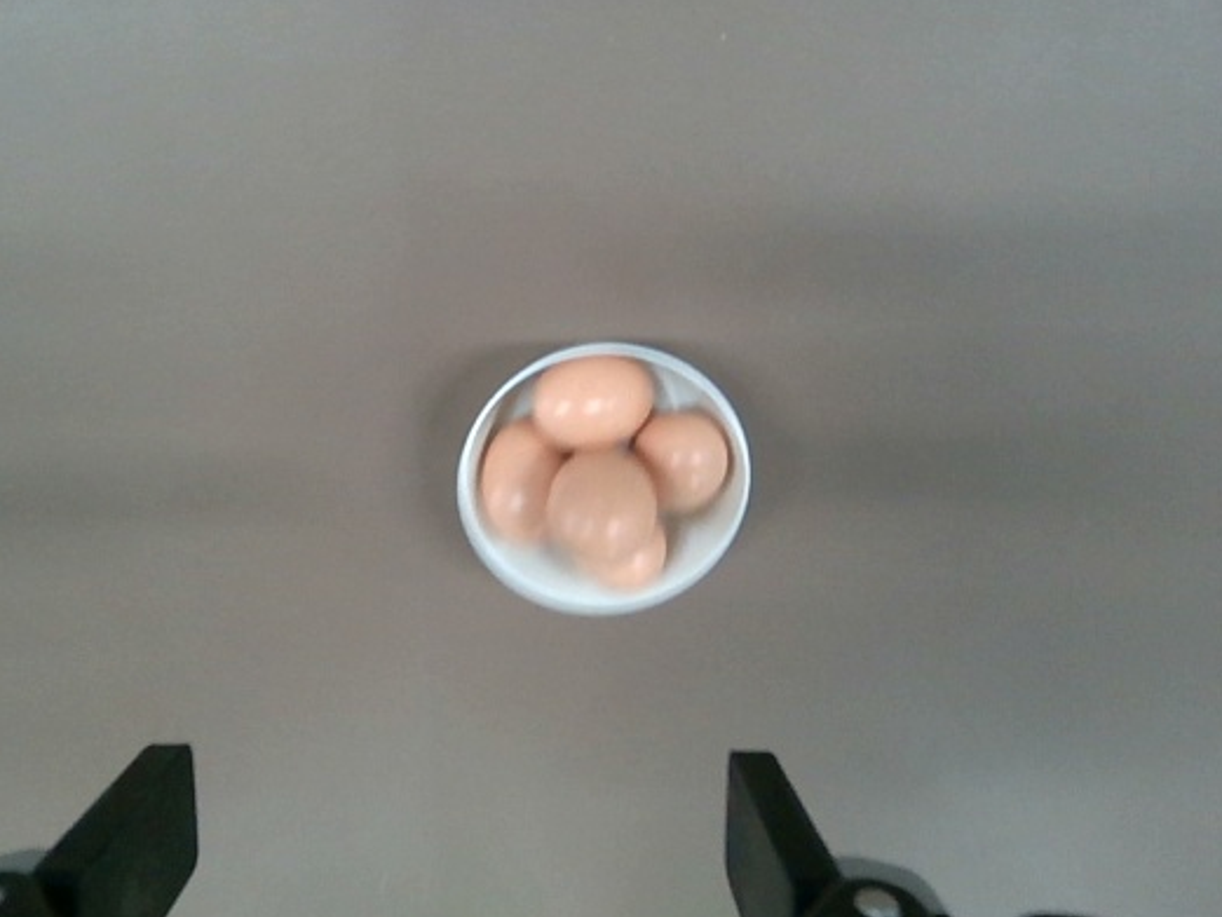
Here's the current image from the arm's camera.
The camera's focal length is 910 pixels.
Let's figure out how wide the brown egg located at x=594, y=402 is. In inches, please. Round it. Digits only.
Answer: 2
